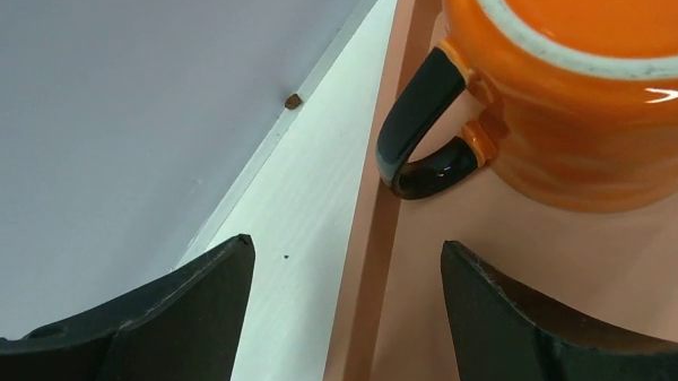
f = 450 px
To push the orange mug near (583, 41) aside, should the gripper travel along the left or right part of the frame?
A: right B: left
A
For a person standing where the camera is and facing the same way, which hand, left or right, is farther from the tray near (641, 271)?
A: right B: left
B
